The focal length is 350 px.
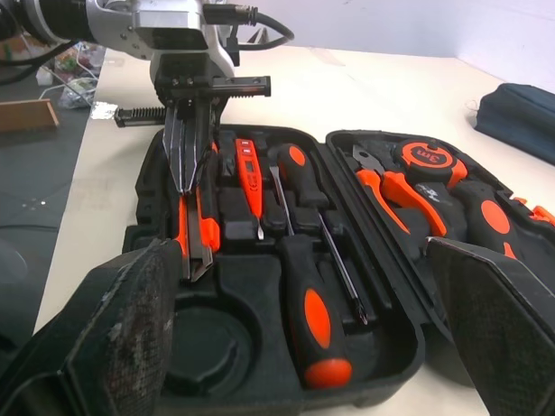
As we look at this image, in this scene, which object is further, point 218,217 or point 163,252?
point 218,217

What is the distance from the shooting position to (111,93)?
41.7 cm

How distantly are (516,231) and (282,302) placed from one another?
193 mm

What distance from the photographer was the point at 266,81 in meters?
0.268

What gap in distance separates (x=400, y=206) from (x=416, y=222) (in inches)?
1.37

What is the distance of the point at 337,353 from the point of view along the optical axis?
0.166 m

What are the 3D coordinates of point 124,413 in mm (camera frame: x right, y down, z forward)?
(-26, 35, 60)

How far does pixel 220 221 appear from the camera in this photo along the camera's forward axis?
23.4 centimetres

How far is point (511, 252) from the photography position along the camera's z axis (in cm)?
22.9

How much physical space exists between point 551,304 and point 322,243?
0.586 ft

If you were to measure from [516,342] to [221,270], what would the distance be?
15.9 cm

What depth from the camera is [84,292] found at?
0.063 meters

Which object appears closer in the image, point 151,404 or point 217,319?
point 151,404

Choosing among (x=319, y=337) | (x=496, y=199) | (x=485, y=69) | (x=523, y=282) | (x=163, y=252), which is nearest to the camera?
(x=523, y=282)

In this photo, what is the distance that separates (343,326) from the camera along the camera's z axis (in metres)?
0.191

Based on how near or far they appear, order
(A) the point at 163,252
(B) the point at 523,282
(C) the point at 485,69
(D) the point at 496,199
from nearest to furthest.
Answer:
(B) the point at 523,282 → (A) the point at 163,252 → (D) the point at 496,199 → (C) the point at 485,69

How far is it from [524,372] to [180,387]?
135 millimetres

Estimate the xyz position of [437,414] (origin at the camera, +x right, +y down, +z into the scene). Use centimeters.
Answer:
(7.6, 9.9, 16.7)

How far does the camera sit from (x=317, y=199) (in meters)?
0.263

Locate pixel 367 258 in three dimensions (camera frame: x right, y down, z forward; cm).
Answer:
(5.6, 3.2, 22.2)

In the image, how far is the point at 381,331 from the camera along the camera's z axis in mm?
190

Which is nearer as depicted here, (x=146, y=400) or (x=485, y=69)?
(x=146, y=400)

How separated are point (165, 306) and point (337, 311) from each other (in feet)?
0.428
